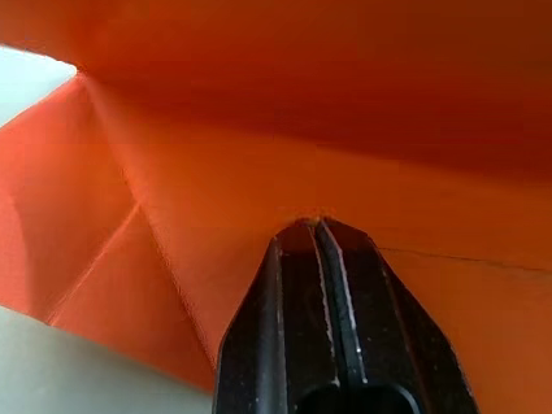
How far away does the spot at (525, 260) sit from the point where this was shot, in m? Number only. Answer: 0.096
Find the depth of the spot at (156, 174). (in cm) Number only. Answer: 10.5
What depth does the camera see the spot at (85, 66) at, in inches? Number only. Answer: 4.6
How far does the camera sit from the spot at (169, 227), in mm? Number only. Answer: 99
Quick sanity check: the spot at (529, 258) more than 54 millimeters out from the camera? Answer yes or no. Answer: Yes.
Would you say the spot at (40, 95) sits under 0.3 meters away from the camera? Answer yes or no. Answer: Yes.
